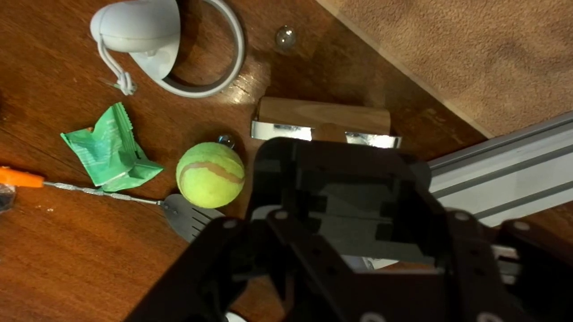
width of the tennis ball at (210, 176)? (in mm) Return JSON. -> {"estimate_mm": 62}
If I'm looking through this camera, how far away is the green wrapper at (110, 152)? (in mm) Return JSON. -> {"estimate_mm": 292}
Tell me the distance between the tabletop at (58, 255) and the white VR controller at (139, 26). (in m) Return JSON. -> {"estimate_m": 0.303}
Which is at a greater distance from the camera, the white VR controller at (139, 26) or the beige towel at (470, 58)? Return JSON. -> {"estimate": "beige towel"}
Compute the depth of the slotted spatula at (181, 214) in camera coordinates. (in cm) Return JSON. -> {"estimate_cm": 35.1}
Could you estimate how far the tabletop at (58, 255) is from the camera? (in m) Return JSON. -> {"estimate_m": 0.370}
